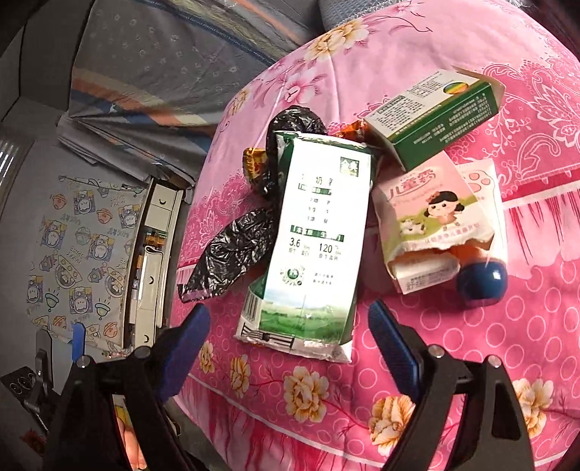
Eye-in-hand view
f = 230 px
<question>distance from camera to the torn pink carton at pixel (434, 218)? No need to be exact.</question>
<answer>99 millimeters</answer>
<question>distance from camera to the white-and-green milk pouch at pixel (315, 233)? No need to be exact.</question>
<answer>135 millimeters</answer>
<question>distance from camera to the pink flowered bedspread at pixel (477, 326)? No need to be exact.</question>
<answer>95 millimeters</answer>
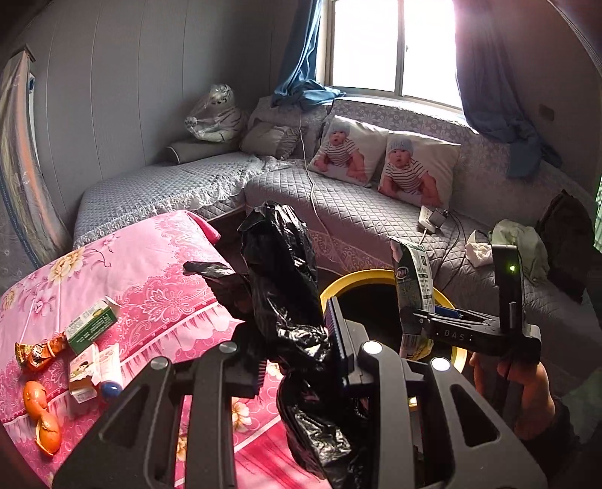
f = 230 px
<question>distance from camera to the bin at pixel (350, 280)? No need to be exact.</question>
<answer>411 millimeters</answer>
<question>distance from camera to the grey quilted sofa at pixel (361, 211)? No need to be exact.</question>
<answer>866 millimeters</answer>
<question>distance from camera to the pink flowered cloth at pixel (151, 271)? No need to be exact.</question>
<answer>353 millimeters</answer>
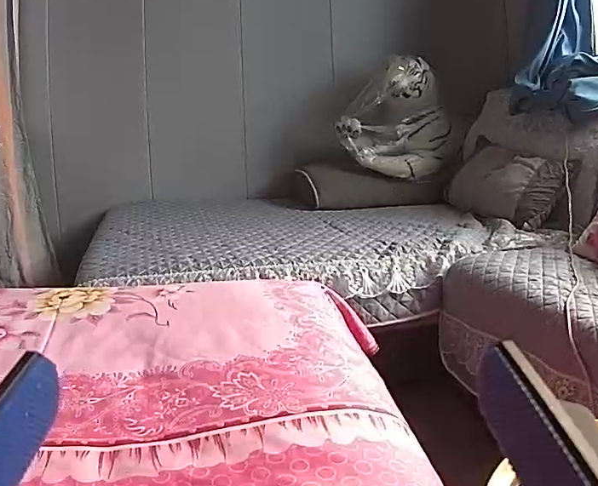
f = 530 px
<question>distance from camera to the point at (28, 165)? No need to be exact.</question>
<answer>1587 millimeters</answer>
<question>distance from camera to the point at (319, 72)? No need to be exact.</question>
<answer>2156 millimeters</answer>
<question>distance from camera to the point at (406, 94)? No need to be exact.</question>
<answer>1969 millimeters</answer>
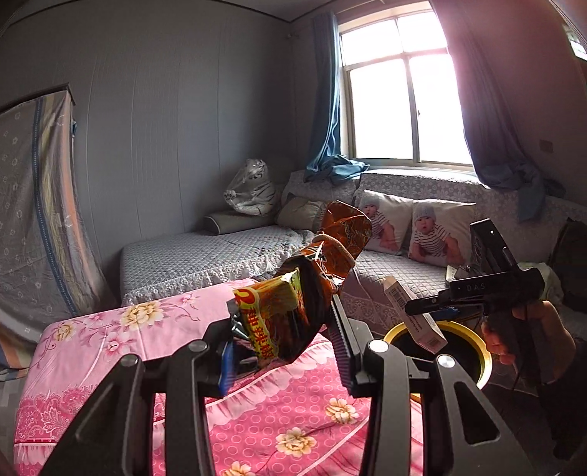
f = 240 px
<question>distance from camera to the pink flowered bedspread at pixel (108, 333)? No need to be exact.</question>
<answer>408 millimeters</answer>
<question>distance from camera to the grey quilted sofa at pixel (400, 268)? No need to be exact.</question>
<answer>1077 millimeters</answer>
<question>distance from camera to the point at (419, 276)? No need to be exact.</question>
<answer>971 millimeters</answer>
